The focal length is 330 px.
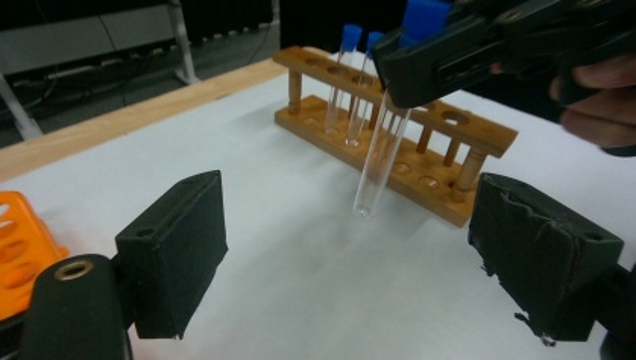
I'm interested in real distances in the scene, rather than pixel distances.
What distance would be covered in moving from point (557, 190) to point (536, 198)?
1.044 feet

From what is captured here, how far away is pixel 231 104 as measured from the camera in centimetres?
43.0

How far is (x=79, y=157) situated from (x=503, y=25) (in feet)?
1.25

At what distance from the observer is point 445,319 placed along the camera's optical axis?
0.744 ft

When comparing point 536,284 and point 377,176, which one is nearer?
point 536,284

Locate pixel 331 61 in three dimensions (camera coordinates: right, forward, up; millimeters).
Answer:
(14, 335, 121)

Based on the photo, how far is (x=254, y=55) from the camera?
210.8cm

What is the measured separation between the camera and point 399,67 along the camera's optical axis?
0.412ft

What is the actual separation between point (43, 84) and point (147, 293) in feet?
7.16

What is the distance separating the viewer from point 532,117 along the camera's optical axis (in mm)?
441

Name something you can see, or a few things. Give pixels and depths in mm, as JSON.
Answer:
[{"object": "blue-capped tube", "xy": [383, 154], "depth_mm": 164}, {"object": "wooden rack", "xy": [466, 176], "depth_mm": 277}]

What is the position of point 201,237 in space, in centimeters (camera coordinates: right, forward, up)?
(-2.9, 8.0, -1.4)

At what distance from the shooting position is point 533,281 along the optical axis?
0.243ft

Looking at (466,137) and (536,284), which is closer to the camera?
(536,284)

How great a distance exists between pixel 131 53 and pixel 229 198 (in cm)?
207.0

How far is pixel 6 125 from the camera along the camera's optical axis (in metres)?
1.44

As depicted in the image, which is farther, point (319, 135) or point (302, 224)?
point (319, 135)

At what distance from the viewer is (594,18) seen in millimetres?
107
